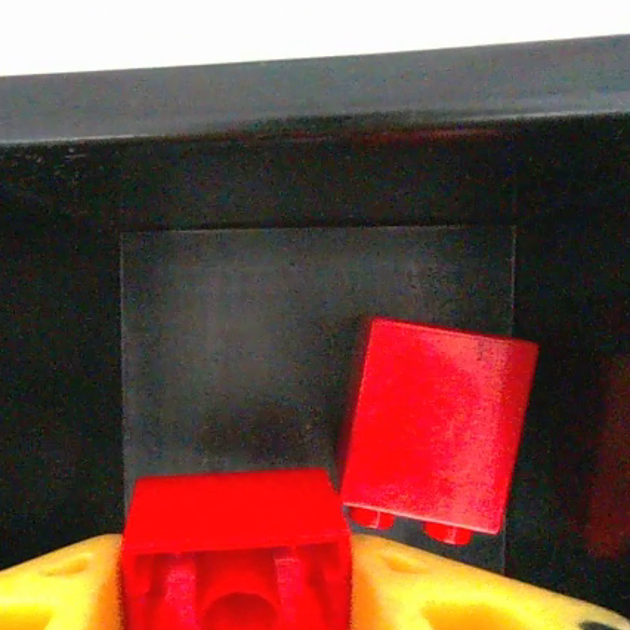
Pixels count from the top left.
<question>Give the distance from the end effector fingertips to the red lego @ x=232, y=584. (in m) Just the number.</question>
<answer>0.014</answer>
